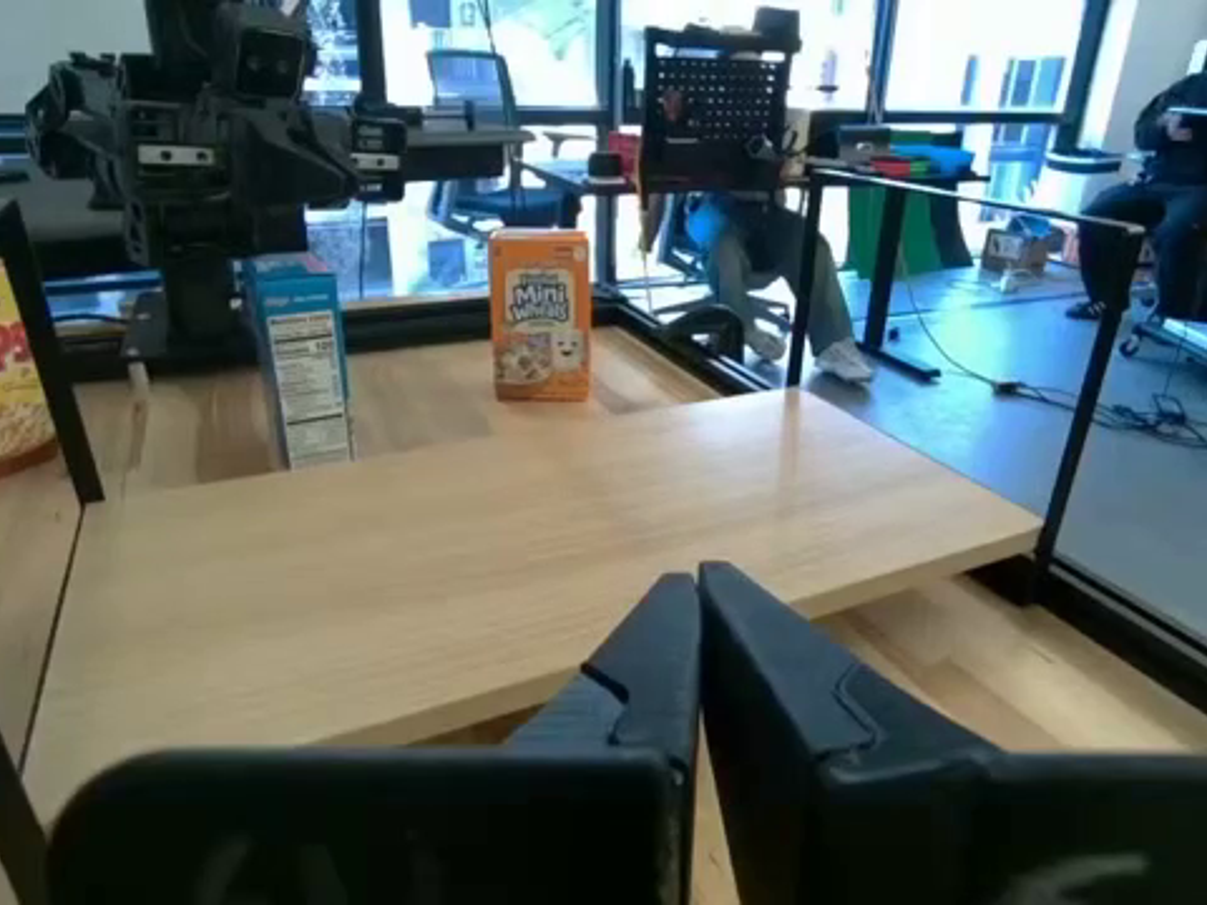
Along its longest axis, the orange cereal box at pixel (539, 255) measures 12.3 cm.
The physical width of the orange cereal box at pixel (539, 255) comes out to 7.2 cm.
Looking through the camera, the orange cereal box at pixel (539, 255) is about 58.3 cm away.
